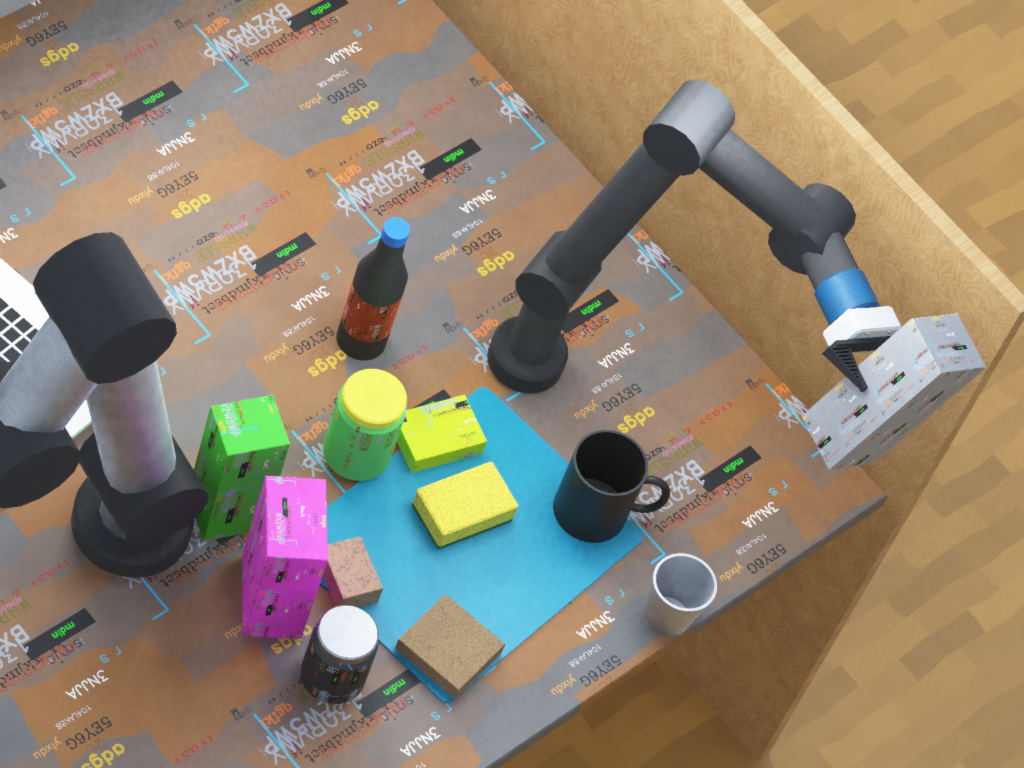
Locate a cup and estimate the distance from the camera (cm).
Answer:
(679, 593), 425.2 cm

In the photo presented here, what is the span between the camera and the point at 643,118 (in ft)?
14.792

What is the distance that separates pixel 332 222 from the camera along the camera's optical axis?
14.594 ft

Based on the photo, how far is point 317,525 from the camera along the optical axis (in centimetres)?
400.6

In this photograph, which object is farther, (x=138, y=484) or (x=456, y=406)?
(x=456, y=406)

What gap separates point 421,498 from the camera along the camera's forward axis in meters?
4.224

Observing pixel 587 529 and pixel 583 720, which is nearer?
pixel 587 529

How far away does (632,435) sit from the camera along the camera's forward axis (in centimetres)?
437.4

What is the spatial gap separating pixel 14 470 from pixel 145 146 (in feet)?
2.629

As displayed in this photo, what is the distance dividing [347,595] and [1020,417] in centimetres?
160.6

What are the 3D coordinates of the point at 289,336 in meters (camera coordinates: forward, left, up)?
(4.348, 0.260, 0.056)

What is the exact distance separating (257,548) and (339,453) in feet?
0.702

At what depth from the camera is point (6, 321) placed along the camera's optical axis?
4264 millimetres

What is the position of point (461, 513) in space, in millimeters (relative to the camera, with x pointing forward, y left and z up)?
(4222, 57, -147)

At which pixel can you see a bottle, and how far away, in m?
(375, 295), 4.239 m

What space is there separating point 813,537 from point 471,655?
0.466m

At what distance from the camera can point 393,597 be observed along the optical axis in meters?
4.186

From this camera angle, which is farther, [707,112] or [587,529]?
[587,529]

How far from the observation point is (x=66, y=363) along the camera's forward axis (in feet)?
12.136
